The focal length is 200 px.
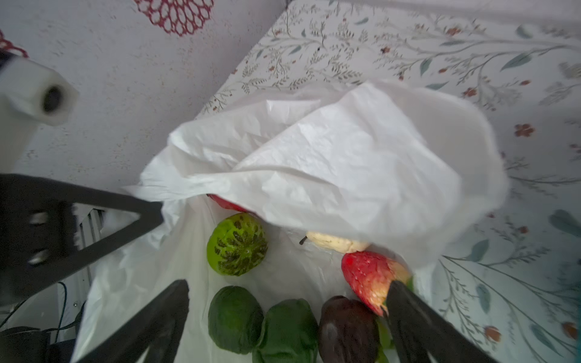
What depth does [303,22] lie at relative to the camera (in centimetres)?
45.7

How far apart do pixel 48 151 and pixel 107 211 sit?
0.437m

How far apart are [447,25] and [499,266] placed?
32.9 cm

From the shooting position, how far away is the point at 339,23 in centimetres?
41.1

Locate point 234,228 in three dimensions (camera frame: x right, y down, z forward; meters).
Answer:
(-0.066, 0.059, 0.246)

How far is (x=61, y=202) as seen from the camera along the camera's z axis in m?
0.130

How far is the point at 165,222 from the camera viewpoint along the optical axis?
0.521ft

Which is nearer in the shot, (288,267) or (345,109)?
(345,109)

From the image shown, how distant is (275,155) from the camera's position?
0.384 feet

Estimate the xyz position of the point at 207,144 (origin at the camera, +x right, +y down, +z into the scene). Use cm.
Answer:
(-5.5, -2.0, 13.9)

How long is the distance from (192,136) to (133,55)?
0.430 metres

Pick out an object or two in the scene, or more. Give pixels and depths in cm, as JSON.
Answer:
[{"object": "red strawberry", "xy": [368, 280], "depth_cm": 19.6}, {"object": "green bumpy ball", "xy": [237, 243], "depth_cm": 24.1}]

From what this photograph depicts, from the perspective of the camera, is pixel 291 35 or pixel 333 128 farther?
pixel 291 35

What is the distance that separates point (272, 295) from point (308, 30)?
1.577ft

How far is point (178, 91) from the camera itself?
0.504 meters

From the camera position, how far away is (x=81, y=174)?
456 millimetres

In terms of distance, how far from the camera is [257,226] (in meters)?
0.264

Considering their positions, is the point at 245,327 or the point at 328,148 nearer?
the point at 328,148
